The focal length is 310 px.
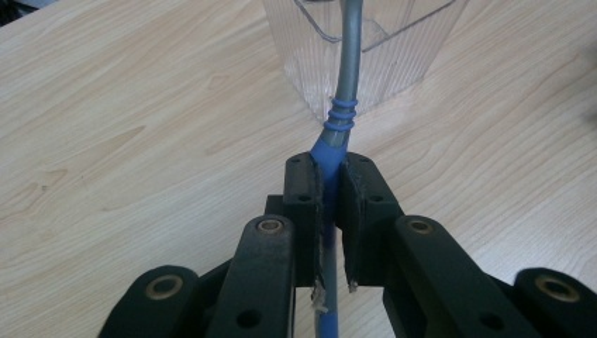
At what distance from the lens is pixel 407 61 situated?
208 millimetres

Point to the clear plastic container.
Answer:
(393, 48)

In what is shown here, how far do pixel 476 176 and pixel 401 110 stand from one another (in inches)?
2.95

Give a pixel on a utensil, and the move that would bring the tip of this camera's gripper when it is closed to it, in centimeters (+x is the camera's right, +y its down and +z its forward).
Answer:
(342, 106), offset (0.3, -2.5, -2.0)

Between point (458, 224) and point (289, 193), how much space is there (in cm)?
17.8

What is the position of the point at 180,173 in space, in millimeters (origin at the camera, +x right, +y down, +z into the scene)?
(-92, 4, 242)

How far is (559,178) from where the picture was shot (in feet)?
0.72

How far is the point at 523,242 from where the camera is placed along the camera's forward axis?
0.21 meters

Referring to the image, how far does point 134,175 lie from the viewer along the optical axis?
9.63 inches

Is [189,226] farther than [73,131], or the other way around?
[73,131]

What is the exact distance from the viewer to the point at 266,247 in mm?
65

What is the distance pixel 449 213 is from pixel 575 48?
0.19 meters

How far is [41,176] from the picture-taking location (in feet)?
0.82

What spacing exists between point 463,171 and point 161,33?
0.30 m

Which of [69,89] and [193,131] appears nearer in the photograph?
[193,131]

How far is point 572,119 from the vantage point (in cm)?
23.5

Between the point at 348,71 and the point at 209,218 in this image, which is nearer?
the point at 348,71

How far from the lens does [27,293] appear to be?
218 mm

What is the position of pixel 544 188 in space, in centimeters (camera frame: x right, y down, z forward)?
(17.9, 1.4, 21.8)
